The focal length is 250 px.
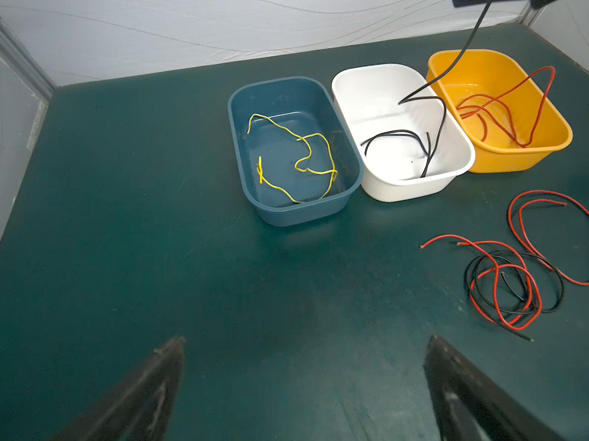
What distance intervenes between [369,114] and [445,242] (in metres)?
0.262

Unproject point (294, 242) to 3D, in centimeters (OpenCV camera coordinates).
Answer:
(0.0, 2.9, 35.3)

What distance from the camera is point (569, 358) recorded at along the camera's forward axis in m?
0.277

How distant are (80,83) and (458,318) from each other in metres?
0.799

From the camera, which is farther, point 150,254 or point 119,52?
point 119,52

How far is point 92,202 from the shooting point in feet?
1.293

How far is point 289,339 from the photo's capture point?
0.297 m

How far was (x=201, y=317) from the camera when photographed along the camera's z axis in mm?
311

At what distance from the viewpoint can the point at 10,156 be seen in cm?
44.4

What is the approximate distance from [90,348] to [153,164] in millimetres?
263

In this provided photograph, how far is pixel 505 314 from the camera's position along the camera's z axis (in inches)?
11.84

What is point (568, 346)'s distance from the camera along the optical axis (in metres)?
0.282

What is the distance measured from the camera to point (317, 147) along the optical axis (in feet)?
1.411

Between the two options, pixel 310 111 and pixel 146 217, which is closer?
pixel 146 217

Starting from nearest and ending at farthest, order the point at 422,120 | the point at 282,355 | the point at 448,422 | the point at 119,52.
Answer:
the point at 448,422 → the point at 282,355 → the point at 422,120 → the point at 119,52

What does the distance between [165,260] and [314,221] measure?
8.40 inches

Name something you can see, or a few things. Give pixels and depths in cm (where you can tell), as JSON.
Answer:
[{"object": "dark green mat", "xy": [145, 228], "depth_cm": 37.0}, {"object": "thin black cable", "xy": [468, 42]}, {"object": "white plastic tub", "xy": [405, 188], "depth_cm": 33.2}]

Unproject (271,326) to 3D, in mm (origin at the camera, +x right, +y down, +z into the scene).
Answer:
(-27, 119, 304)
